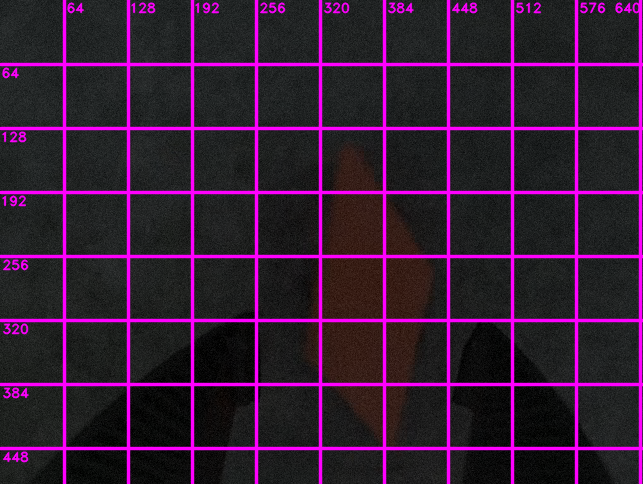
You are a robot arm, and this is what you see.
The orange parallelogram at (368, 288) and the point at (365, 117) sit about 39mm from each other.
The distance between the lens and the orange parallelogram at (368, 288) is 128mm.
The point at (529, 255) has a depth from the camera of 152mm.
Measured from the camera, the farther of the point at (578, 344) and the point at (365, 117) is the point at (578, 344).
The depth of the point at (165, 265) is 134mm.
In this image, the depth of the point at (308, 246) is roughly 139mm.
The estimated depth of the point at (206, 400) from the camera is 102mm.
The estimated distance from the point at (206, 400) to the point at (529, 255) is 92mm.
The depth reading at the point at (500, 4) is 134mm.
